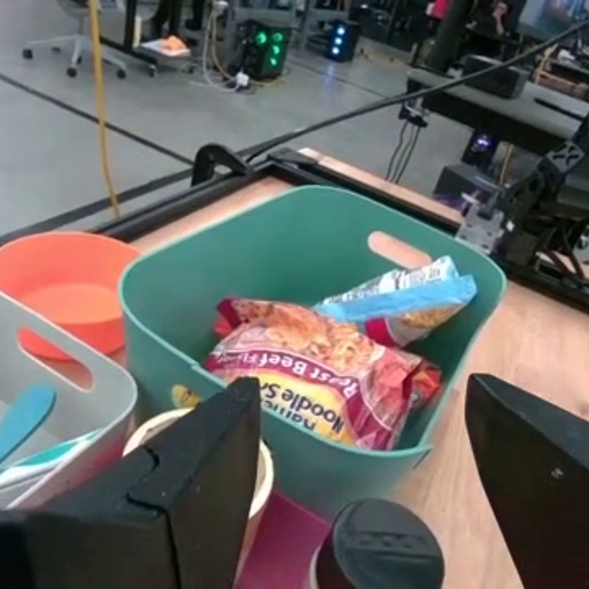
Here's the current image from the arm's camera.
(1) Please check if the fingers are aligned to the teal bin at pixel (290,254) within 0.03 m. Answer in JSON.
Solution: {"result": false}
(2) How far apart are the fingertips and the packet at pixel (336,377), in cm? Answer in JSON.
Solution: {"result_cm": 17.9}
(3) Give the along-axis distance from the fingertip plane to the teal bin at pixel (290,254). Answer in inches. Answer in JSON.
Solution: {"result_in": 13.8}
